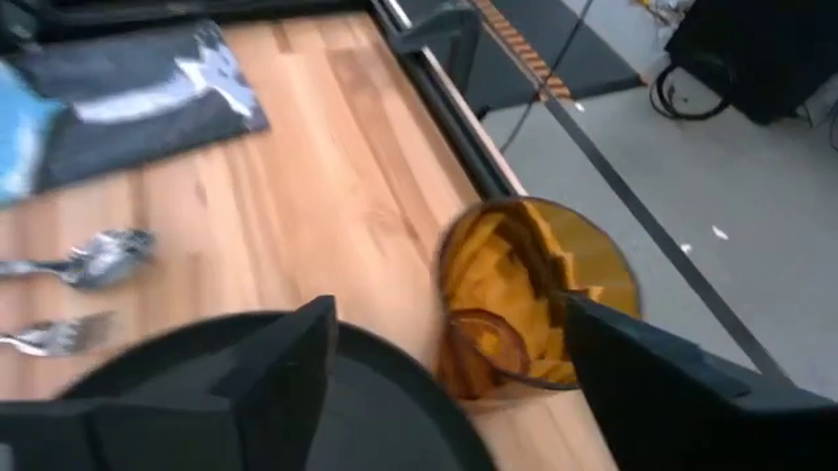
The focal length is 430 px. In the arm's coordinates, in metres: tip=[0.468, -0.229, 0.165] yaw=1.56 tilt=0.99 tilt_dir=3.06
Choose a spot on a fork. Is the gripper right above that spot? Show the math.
Fork: pixel (62, 338)
Going straight down, the gripper lands at: (401, 433)
Offset right in the picture ≈ -0.199 m
Offset up in the picture ≈ 0.047 m
Picture right, in the arm's axes = (cos(yaw), sin(yaw)) = (cos(1.56), sin(1.56)) = (0.011, 1.000)
Picture up, in the arm's axes = (-sin(yaw), cos(yaw)) = (-1.000, 0.011)
Move = offset right * picture right + offset up * picture up = -0.199 * (0.011, 1.000) + 0.047 * (-1.000, 0.011) = (-0.049, -0.198) m
Target = tip + move = (0.468, -0.229) + (-0.049, -0.198) = (0.419, -0.427) m
Distance to move = sqrt((-0.049)^2 + (-0.198)^2) = 0.204 m
Lined up (within 0.02 m)? 0.204 >= 0.02, so no
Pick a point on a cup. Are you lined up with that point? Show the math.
Cup: pixel (528, 255)
Going straight down, the gripper lands at: (401, 433)
Offset right in the picture ≈ 0.055 m
Offset up in the picture ≈ 0.072 m
Picture right, in the arm's axes = (cos(yaw), sin(yaw)) = (cos(1.56), sin(1.56)) = (0.011, 1.000)
Picture up, in the arm's axes = (-sin(yaw), cos(yaw)) = (-1.000, 0.011)
Move = offset right * picture right + offset up * picture up = 0.055 * (0.011, 1.000) + 0.072 * (-1.000, 0.011) = (-0.071, 0.056) m
Target = tip + move = (0.468, -0.229) + (-0.071, 0.056) = (0.397, -0.173) m
Distance to move = sqrt((-0.071)^2 + 0.056^2) = 0.090 m
Lined up (within 0.02 m)? 0.090 >= 0.02, so no
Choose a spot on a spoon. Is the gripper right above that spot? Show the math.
Spoon: pixel (102, 261)
Going straight down, the gripper lands at: (401, 433)
Offset right in the picture ≈ -0.193 m
Offset up in the picture ≈ 0.096 m
Picture right, in the arm's axes = (cos(yaw), sin(yaw)) = (cos(1.56), sin(1.56)) = (0.011, 1.000)
Picture up, in the arm's axes = (-sin(yaw), cos(yaw)) = (-1.000, 0.011)
Move = offset right * picture right + offset up * picture up = -0.193 * (0.011, 1.000) + 0.096 * (-1.000, 0.011) = (-0.098, -0.192) m
Target = tip + move = (0.468, -0.229) + (-0.098, -0.192) = (0.370, -0.421) m
Distance to move = sqrt((-0.098)^2 + (-0.192)^2) = 0.216 m
Lined up (within 0.02 m)? 0.216 >= 0.02, so no
